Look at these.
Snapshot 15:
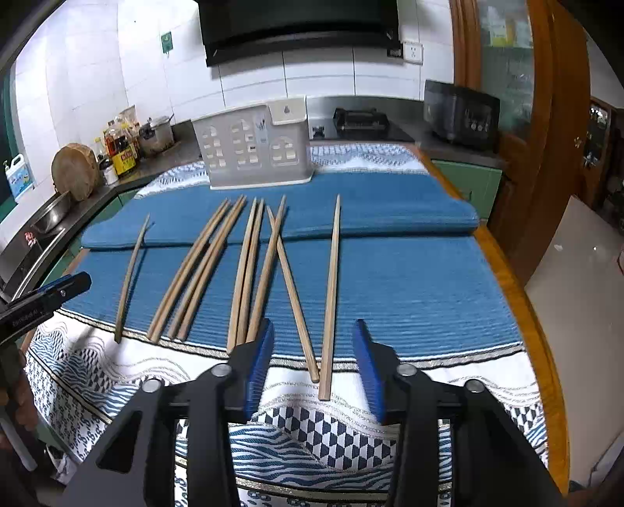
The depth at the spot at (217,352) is 18.2 cm.
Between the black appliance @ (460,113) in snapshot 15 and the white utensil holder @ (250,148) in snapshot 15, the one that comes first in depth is the white utensil holder.
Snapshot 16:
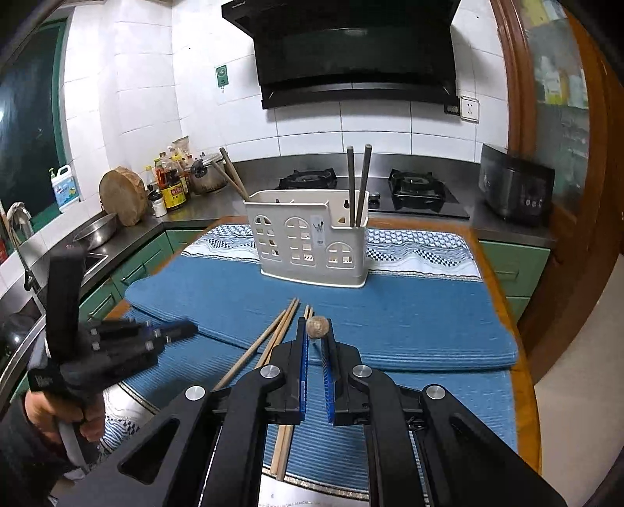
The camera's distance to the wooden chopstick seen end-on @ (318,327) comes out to 10.8 cm.
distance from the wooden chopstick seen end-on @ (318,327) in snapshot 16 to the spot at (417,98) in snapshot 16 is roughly 108.3 cm
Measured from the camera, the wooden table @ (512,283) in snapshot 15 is 19.8 cm away.
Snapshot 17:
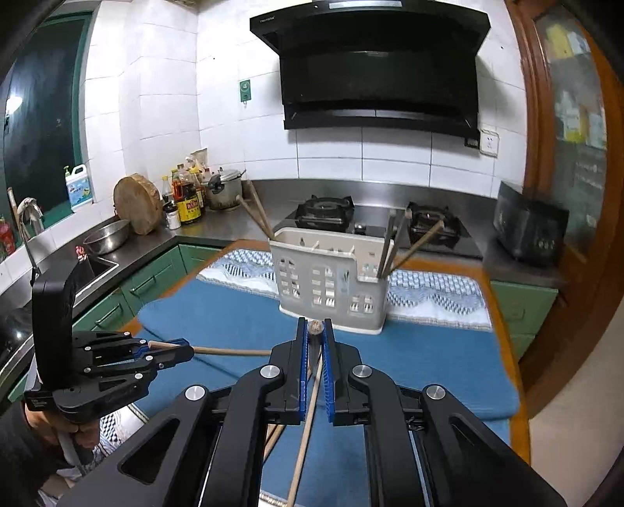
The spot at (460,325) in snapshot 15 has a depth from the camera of 17.6 cm.
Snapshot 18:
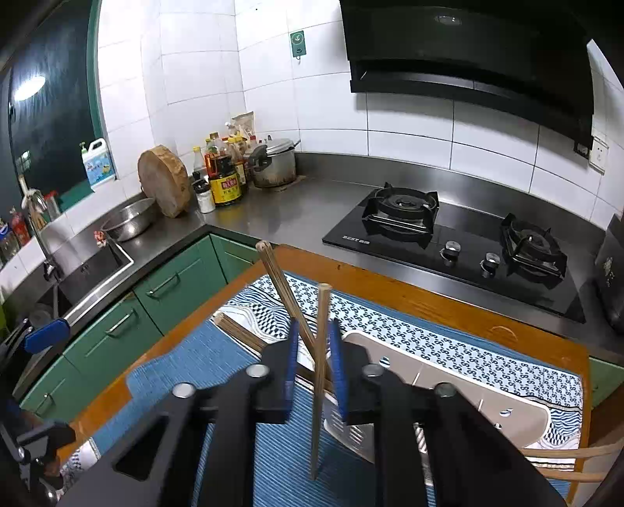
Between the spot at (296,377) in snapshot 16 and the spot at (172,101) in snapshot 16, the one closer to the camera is the spot at (296,377) in snapshot 16.
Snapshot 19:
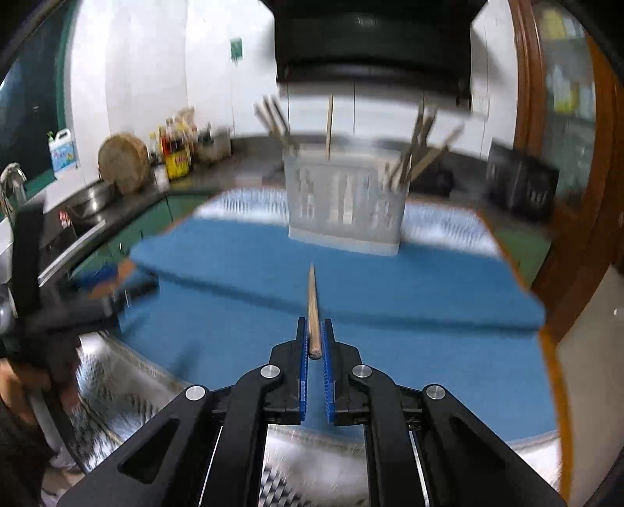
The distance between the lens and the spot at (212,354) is 23.6 cm.
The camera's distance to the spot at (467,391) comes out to 18.2 cm.
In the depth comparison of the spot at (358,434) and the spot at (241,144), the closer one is the spot at (358,434).
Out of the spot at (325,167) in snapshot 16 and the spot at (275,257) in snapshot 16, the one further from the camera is the spot at (325,167) in snapshot 16.
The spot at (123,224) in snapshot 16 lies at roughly 94.4 cm from the camera.
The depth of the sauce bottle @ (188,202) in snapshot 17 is 99.6 cm.
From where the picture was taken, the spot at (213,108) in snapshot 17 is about 111.1 cm away.
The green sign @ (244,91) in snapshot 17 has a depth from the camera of 101.6 cm.
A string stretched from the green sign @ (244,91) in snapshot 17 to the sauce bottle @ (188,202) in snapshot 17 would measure 68.4 cm.
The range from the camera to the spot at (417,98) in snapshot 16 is 76.2 cm.
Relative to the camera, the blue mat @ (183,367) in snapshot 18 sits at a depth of 31.2 cm.
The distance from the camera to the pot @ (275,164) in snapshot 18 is 90.1 cm.
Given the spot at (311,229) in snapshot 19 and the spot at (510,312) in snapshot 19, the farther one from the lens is the spot at (311,229) in snapshot 19.
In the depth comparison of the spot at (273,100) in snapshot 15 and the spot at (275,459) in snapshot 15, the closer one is the spot at (275,459) in snapshot 15.
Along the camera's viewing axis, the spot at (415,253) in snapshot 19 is 36.6 cm out.
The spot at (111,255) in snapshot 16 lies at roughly 69.5 cm from the camera.
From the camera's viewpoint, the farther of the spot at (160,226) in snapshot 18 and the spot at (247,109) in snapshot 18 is the spot at (247,109) in snapshot 18.
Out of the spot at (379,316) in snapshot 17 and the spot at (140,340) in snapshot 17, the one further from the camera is the spot at (379,316) in snapshot 17.
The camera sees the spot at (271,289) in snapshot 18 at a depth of 44.5 cm.
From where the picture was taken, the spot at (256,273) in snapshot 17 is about 56.7 cm away.
